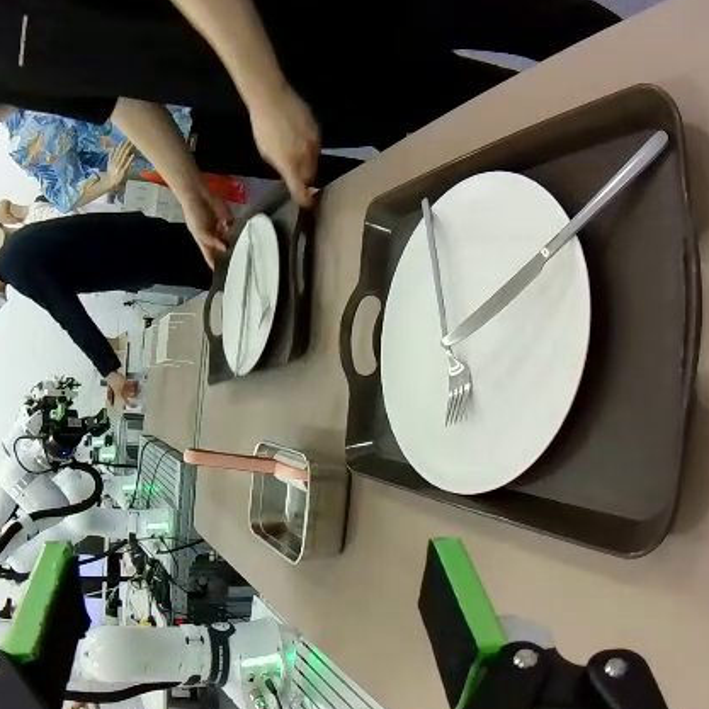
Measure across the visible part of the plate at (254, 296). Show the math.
Actual span ≈ 26.6 cm
Edge pixels: (240, 375), (260, 215)
Span in pixels = √((260 − 240)² + (375 − 215)²) = 161 px
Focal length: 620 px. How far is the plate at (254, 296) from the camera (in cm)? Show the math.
Depth = focal length × actual span ÷ span in pixels = 620 × 26.6 ÷ 161 = 102.4 cm
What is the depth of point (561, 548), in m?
0.391
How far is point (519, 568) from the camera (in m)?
0.429
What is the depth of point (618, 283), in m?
0.355
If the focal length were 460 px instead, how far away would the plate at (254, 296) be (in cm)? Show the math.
Depth = focal length × actual span ÷ span in pixels = 460 × 26.6 ÷ 161 = 76.0 cm
